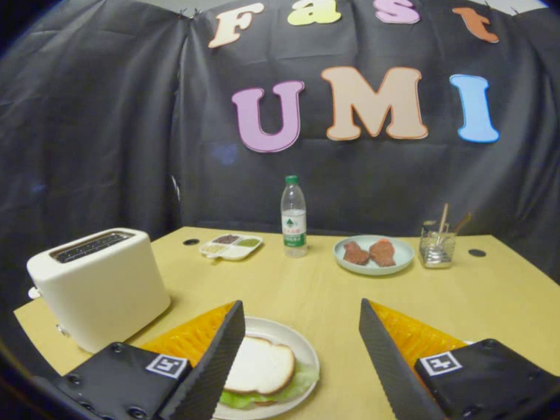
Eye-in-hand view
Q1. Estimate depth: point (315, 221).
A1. 0.980m

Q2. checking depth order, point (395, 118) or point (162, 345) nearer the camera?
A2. point (162, 345)

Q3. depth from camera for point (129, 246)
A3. 0.332m

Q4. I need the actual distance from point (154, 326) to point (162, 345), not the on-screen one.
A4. 0.376m

